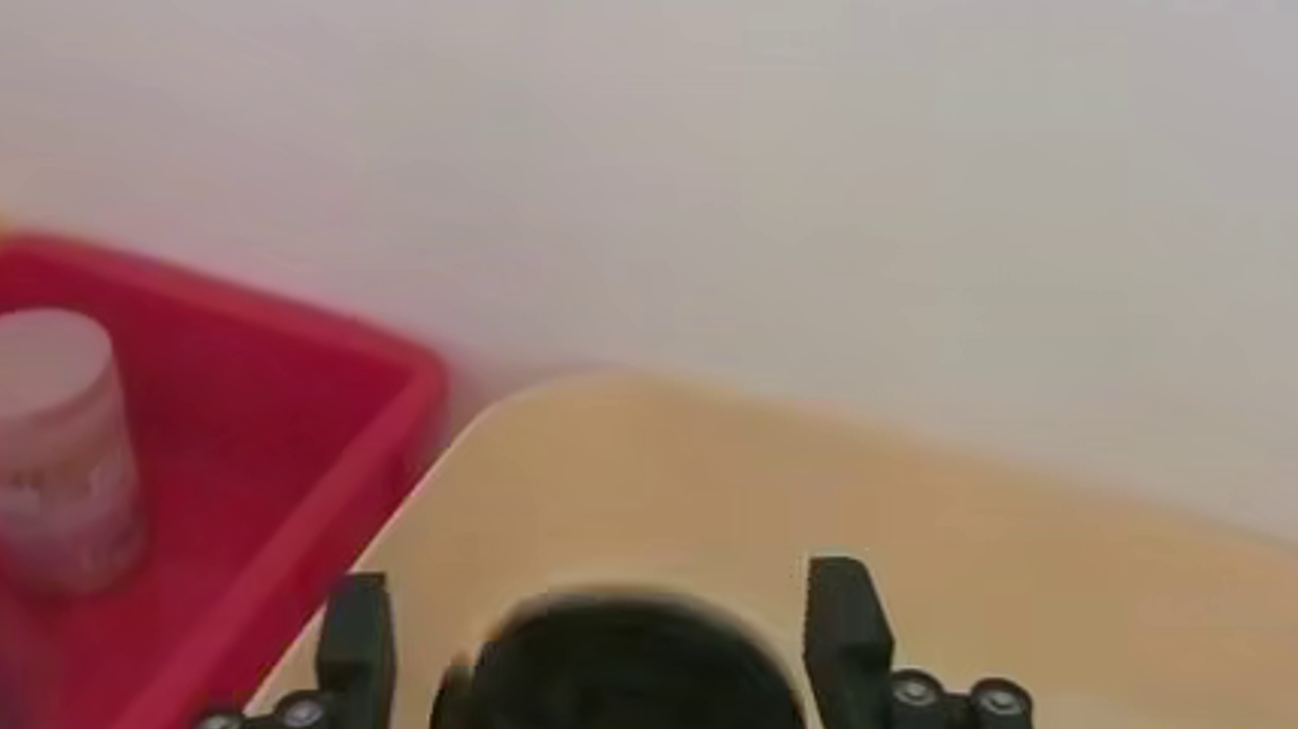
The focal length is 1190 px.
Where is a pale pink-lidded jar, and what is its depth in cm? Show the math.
Position in the image: (25, 388)
Edges: (7, 314), (90, 590)
Apparent size = sqrt((90 - 7)**2 + (590 - 314)**2) = 288 px
Physical size ~ 8.8 cm
Distance = focal length * physical size / apparent size = 1190 * 8.8 / 288 = 36.4 cm
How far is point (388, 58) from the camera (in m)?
0.34
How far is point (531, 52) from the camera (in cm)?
31.8
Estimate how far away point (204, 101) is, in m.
0.37
